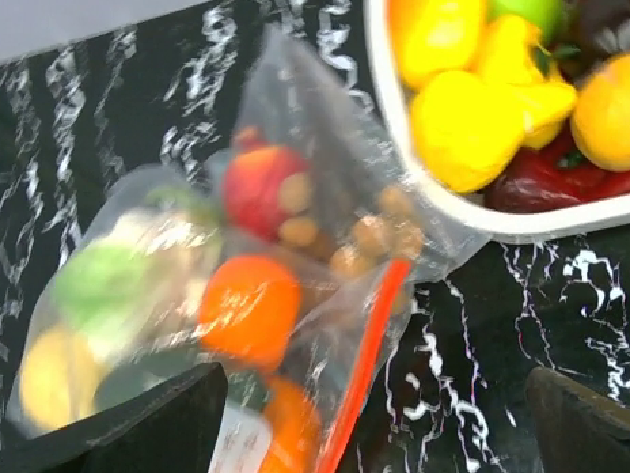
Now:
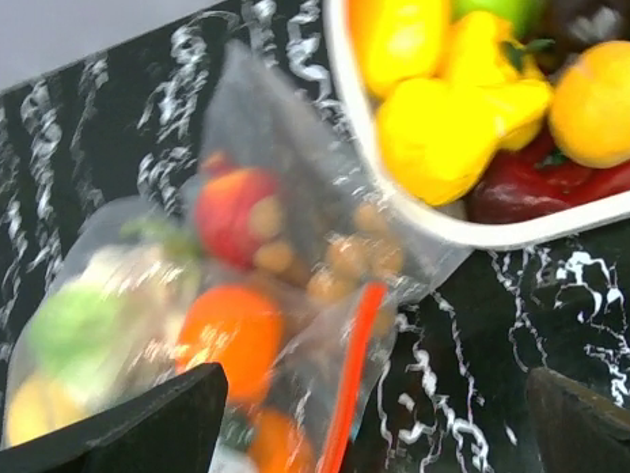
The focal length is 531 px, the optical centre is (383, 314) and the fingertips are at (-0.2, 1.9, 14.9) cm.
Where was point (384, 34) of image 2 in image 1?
[424, 28]
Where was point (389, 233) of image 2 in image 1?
[414, 214]
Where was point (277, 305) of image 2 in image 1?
[299, 276]
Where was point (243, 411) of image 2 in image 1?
[262, 374]
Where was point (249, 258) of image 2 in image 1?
[275, 230]
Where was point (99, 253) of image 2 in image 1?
[129, 213]
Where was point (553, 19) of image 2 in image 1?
[579, 30]
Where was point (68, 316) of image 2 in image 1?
[97, 270]
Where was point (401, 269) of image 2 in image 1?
[424, 249]
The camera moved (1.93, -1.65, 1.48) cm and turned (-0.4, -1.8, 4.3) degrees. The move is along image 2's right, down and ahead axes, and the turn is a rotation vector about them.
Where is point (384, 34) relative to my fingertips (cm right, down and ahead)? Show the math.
In image 1: (424, 28)
Lens distortion: small
With the camera's turn undone = (424, 28) rotated by (0.4, 1.8, -4.3) degrees = (419, 20)
Disparity in x = 419 - 384 = 35 px
Pixels from centre = 419 - 383 = 36 px
Depth = (focal length * move right - pixels from centre * move ahead) / disparity = (531 * 1.93 - 36 * 1.48) / 35 = (1024.83 - 53.28) / 35 = 971.55 / 35 = 27.8 cm
Right of the camera ≈ 0.1 cm
Down from the camera ≈ -14.8 cm
Offset = (right, down, depth) - fingertips = (0.1, -14.8, 27.8) - (-0.2, 1.9, 14.9) = (0.3, -16.7, 12.9) cm
Between the fingers? no
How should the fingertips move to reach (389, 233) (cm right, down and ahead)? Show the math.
In image 1: (414, 214)
Lens distortion: small
With the camera's turn undone = (414, 214) rotated by (0.4, 1.8, -4.3) degrees = (423, 207)
Disparity in x = 423 - 389 = 34 px
Pixels from centre = 423 - 383 = 40 px
Depth = (focal length * move right - pixels from centre * move ahead) / disparity = (531 * 1.93 - 40 * 1.48) / 34 = (1024.83 - 59.2) / 34 = 965.63 / 34 = 28.4 cm
Right of the camera = (x - centre x) * depth / focal length = (389 - 383) * 28.4 / 531 = 0.3 cm
Down from the camera = (y - centre y) * depth / focal length = (233 - 314) * 28.4 / 531 = -4.3 cm
Offset = (right, down, depth) - fingertips = (0.3, -4.3, 28.4) - (-0.2, 1.9, 14.9) = (0.5, -6.2, 13.5) cm
Between the fingers? no
